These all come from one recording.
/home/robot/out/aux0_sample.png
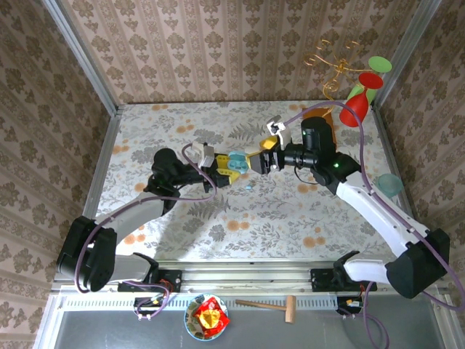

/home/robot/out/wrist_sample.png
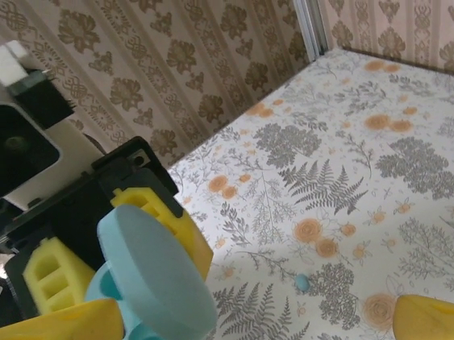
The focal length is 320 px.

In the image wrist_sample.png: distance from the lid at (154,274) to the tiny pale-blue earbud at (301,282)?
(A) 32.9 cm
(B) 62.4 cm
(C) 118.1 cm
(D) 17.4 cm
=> (A) 32.9 cm
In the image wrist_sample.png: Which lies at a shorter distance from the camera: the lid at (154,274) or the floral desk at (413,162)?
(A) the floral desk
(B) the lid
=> (B) the lid
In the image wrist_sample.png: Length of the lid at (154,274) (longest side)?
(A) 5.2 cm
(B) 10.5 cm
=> (A) 5.2 cm
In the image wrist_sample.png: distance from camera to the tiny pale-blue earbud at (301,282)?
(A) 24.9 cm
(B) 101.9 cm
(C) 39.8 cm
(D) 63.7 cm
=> (C) 39.8 cm
